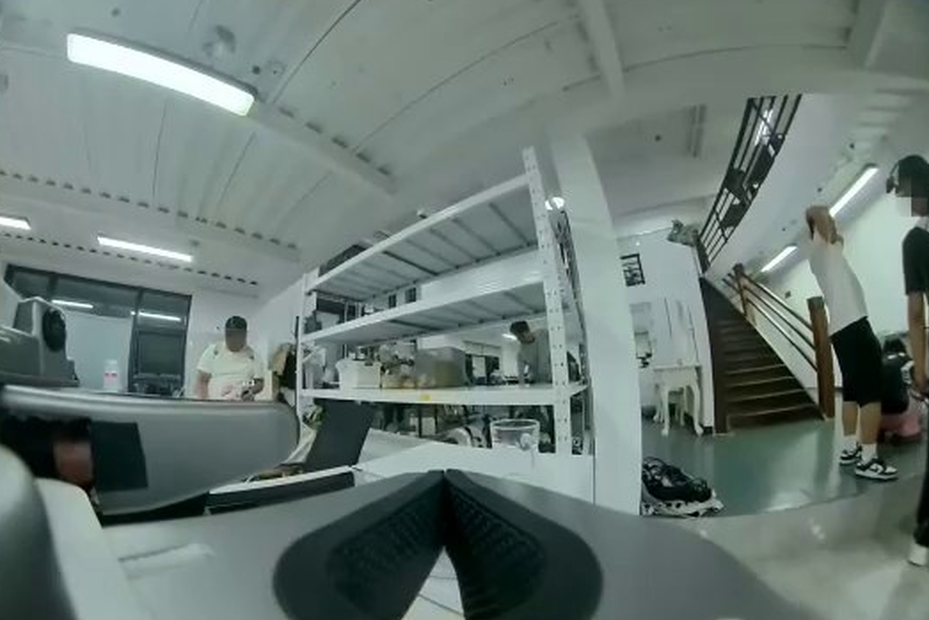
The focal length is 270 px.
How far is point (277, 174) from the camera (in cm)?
187.6
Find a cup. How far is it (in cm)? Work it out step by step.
Position in the image: (514, 432)
Opposite edges: (491, 436), (539, 436)
Size in the image = 539 - 491 = 48 px
Real size ≈ 7.5 cm
Distance = focal length × real size / size in the image = 270 × 7.5 / 48 = 42.2 cm
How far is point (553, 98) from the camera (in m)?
1.36
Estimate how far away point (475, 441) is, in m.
1.76
